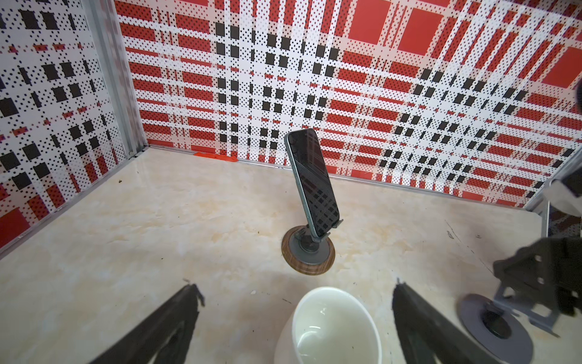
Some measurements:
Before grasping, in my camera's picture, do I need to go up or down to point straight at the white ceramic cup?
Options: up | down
down
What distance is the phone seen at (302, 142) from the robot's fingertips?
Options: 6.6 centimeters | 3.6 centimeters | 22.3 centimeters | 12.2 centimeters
22.3 centimeters
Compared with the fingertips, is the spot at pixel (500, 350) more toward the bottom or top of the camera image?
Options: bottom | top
bottom
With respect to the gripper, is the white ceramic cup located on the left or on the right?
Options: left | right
right
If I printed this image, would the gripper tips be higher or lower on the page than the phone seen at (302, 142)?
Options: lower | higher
lower
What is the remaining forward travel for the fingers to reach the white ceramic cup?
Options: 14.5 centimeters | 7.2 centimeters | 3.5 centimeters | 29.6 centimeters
7.2 centimeters
